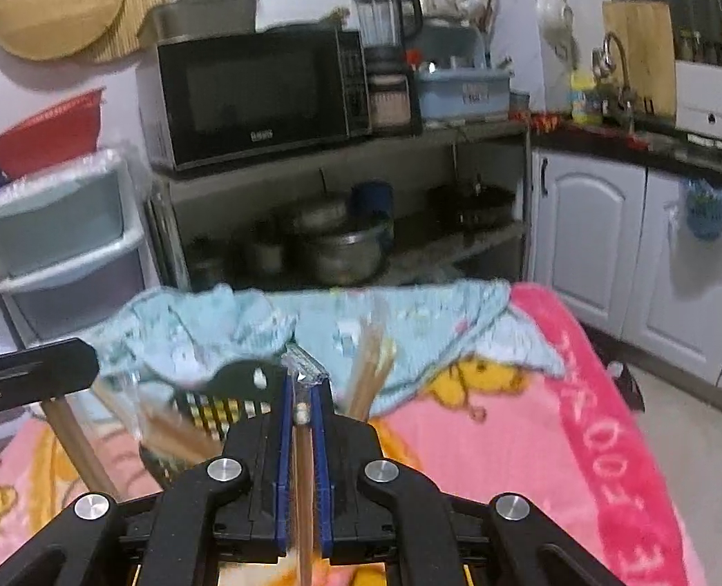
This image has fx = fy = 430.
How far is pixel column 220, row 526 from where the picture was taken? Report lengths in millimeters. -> Approximately 67 mm
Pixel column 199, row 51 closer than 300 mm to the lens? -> No
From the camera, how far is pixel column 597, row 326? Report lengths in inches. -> Approximately 52.9 in
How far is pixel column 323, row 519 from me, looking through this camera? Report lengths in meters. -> Approximately 0.067 m
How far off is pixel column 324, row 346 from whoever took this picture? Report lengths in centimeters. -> Approximately 55.5 cm
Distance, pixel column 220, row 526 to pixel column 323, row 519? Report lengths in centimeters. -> Approximately 1.9 cm
